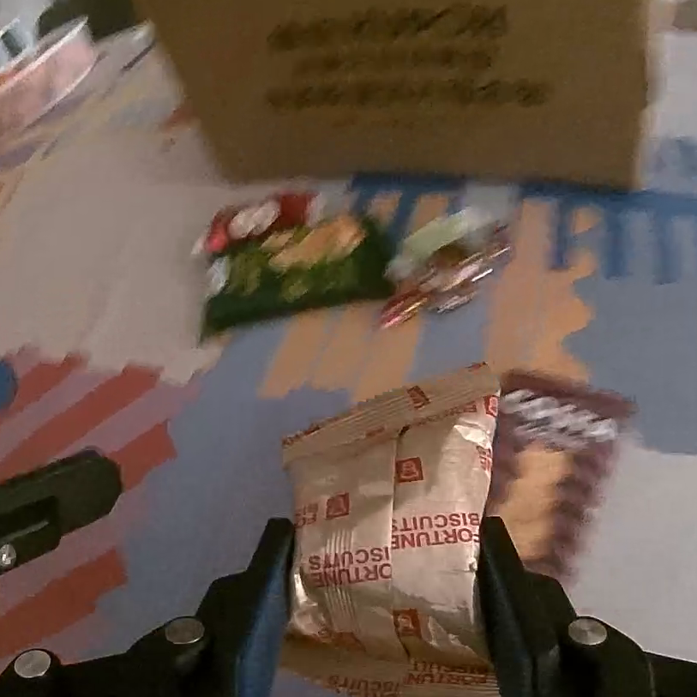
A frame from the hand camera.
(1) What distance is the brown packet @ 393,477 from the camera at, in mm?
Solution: approx. 111 mm
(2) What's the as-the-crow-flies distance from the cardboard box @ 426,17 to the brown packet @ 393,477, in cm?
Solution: approx. 17.3 cm
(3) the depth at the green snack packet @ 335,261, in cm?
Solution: approx. 22.2 cm
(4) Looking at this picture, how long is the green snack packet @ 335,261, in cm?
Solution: approx. 8.2 cm
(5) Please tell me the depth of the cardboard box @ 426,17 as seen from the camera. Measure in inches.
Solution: approx. 6.6 in
